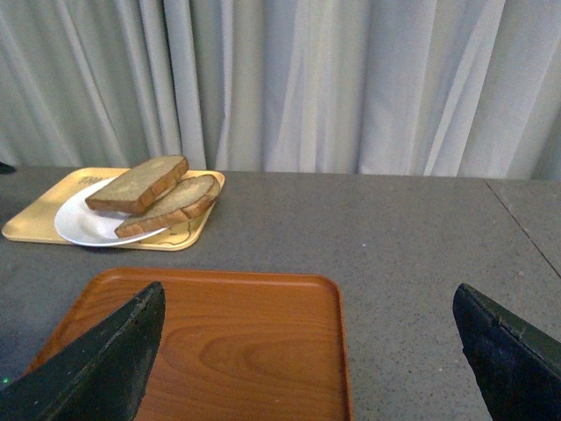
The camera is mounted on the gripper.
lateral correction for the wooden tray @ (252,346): 38 millimeters left.
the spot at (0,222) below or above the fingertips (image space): Above.
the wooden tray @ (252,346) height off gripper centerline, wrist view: 226 millimeters down.
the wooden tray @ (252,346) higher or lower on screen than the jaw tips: Lower.
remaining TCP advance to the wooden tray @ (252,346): 166 millimeters.
